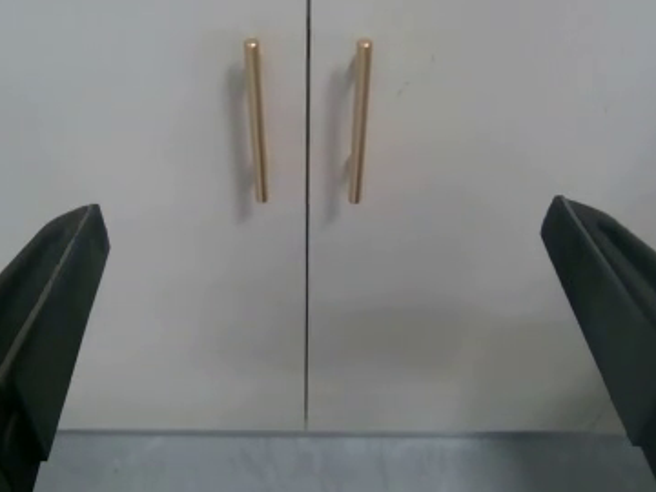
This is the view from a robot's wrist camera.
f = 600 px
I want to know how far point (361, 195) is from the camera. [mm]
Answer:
517 mm
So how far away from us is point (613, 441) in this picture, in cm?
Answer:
93.4 cm
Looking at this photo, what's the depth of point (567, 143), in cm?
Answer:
48.9 cm
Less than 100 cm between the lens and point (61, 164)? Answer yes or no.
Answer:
Yes
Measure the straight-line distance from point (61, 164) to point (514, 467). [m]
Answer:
0.763 m
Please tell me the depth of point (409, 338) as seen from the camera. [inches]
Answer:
26.3 in
